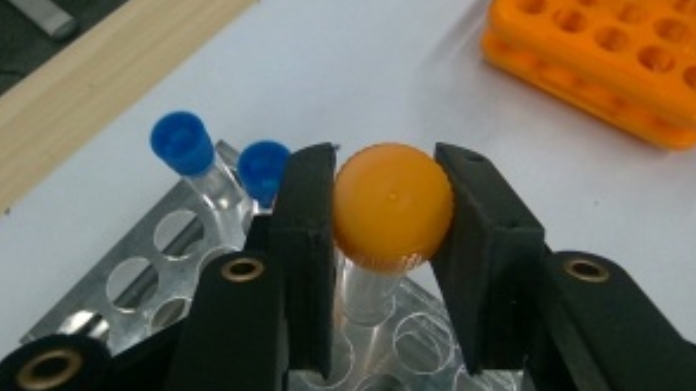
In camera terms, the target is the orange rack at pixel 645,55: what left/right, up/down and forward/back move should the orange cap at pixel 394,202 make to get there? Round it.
Right by 0.15 meters; up by 0.06 meters; forward by 0.18 meters
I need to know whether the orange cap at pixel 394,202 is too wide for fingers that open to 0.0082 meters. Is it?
Yes
